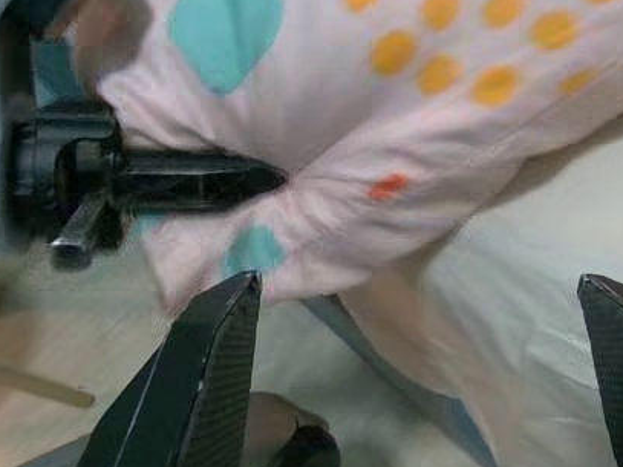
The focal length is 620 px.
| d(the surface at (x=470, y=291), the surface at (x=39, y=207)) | 18 cm |
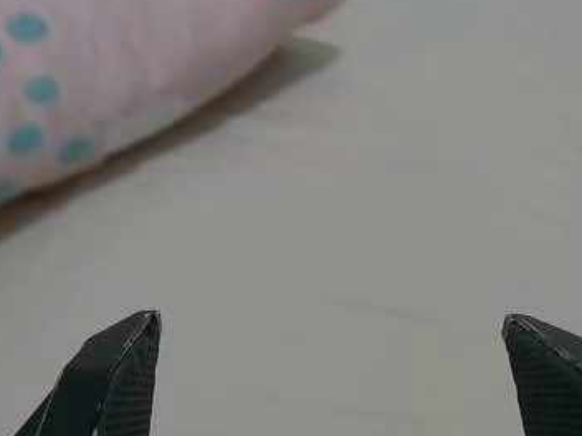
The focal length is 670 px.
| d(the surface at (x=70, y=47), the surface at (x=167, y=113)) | 6 cm |
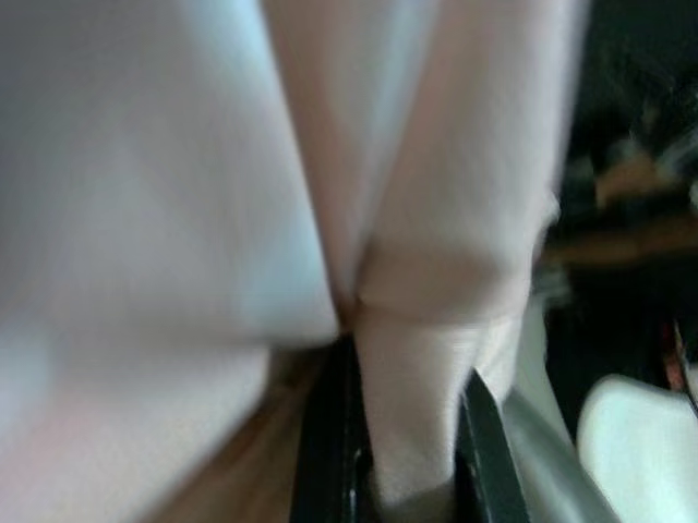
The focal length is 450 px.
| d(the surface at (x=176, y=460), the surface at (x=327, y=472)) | 3 cm |
